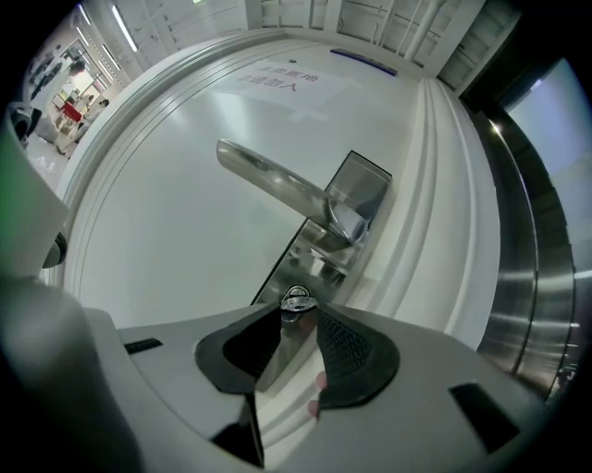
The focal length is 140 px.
Tell me the distance from the viewpoint to the steel lever handle at <277, 180>.
Answer:
8.9 centimeters
Tell me the distance from the viewpoint to the spot at <276, 205>.
Answer:
15.6 centimeters
Tell me the distance from the viewpoint to the spot at <267, 175>.
Answer:
8.9 centimeters
Tell me the distance from the viewpoint to the spot at <292, 227>.
Answer:
15.1 centimeters
Tell me the distance from the viewpoint to the spot at <377, 304>.
Answer:
10.8 centimeters
